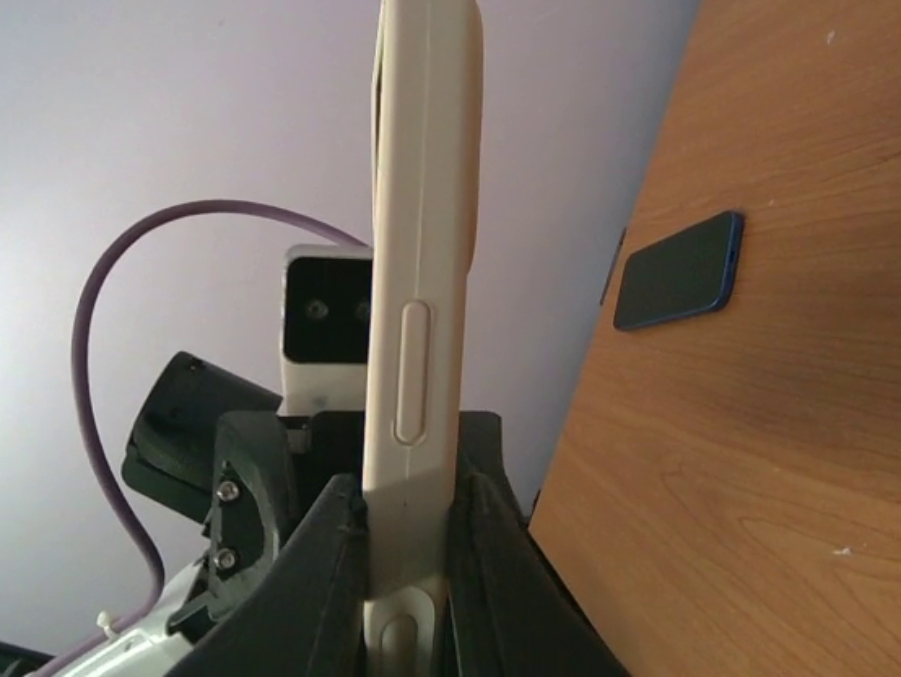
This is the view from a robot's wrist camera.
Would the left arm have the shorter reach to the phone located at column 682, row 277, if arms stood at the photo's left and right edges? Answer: No
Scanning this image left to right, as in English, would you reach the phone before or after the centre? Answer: After
